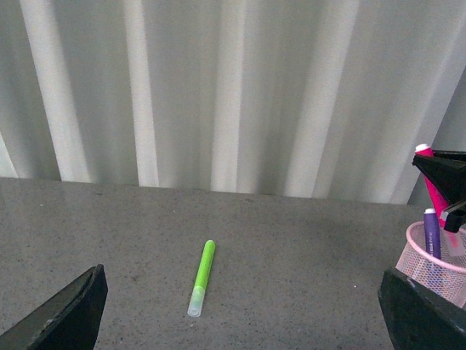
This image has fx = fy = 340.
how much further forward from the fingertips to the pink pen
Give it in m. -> roughly 0.268 m
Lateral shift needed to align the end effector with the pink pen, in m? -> right 0.300 m
